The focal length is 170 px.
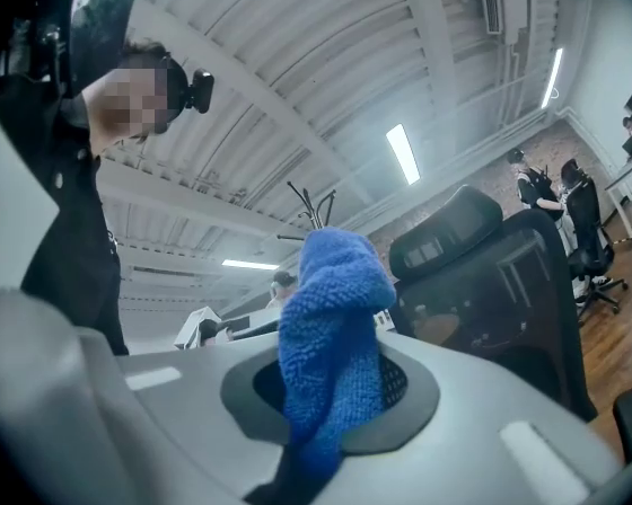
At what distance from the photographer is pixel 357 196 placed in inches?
108.69

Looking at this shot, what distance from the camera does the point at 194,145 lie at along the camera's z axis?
1.42 meters

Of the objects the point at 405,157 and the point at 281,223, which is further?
the point at 281,223

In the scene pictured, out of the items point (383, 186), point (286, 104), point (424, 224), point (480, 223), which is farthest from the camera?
point (383, 186)

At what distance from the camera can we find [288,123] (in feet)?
4.52

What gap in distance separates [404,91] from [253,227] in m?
2.75

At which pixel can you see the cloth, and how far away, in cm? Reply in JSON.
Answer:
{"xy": [331, 339], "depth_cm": 6.9}

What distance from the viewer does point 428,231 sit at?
0.44 metres

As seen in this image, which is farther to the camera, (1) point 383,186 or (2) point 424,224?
(1) point 383,186

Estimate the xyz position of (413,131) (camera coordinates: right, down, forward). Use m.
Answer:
(1.349, -1.718, 1.842)

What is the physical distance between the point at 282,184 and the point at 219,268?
2.66 metres

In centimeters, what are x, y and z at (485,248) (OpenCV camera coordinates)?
(39.6, -0.3, 29.0)

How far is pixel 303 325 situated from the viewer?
0.07m

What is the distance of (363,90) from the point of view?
132.3cm

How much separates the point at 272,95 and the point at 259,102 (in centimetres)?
12.8

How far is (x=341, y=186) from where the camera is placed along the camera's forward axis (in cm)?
246.4

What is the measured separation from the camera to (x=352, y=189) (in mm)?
2541

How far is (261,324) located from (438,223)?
0.50 m
